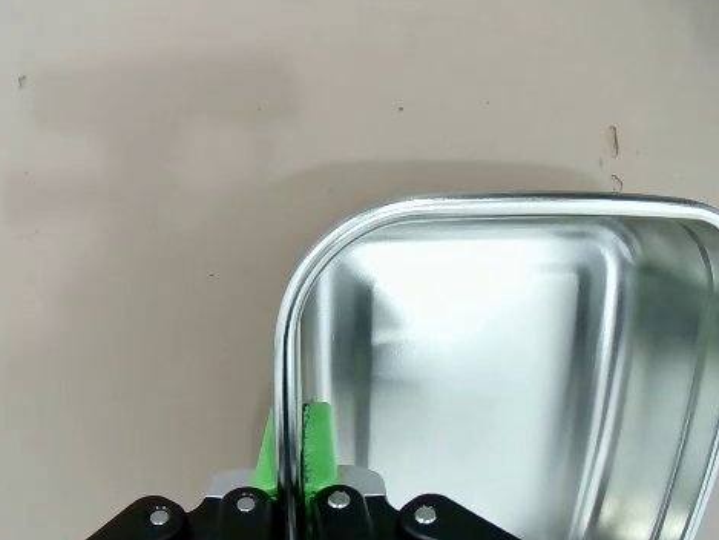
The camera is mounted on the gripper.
Give me the range from the camera to the empty steel container near (528,375). Around 18.0cm
Along the viewing direction, how far away is the surface at (459,5)? Around 15.4cm
How far would I have to move to get from the empty steel container near (528,375) to the surface at (233,372) in a straight line? Around 9.7cm
i need the depth for the surface at (233,372) Around 16.9cm
